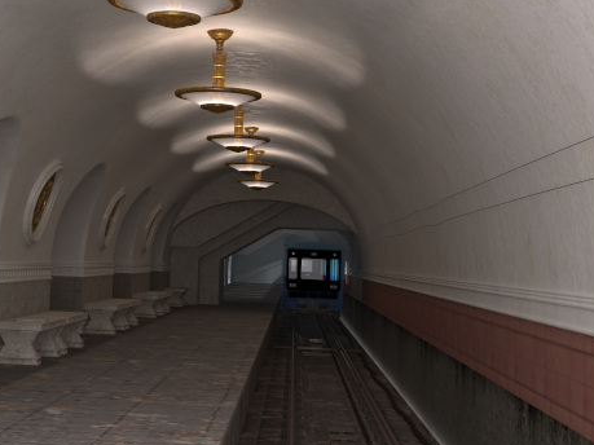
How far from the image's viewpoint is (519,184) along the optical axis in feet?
31.2

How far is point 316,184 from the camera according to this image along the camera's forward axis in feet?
106

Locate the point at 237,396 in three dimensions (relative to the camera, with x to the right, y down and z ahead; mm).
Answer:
(-607, 1751, 11674)

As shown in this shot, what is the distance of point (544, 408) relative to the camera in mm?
9147

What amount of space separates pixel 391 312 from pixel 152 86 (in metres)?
9.08

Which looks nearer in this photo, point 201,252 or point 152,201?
point 152,201

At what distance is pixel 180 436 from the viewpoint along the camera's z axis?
8890 millimetres

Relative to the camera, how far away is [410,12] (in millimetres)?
9295

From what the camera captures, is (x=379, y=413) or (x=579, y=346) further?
(x=379, y=413)

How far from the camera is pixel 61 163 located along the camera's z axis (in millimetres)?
15416

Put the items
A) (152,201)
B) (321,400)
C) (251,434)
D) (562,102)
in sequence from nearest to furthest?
(562,102) → (251,434) → (321,400) → (152,201)

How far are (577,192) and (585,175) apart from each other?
32cm

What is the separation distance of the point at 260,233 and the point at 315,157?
9413 millimetres

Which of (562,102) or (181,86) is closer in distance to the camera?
(562,102)

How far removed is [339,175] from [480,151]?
15279mm

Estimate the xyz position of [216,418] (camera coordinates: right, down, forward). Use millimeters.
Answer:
(-699, 1692, 10006)

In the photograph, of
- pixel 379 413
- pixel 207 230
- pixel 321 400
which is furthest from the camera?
pixel 207 230

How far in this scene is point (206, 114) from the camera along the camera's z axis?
20097 mm

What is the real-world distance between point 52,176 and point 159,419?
659 cm

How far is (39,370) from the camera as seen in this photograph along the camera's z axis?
1324cm

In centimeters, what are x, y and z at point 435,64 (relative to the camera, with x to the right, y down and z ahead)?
(119, -138, 1008)

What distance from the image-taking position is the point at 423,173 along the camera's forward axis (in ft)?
48.3

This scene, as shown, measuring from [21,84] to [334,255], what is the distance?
2981 centimetres
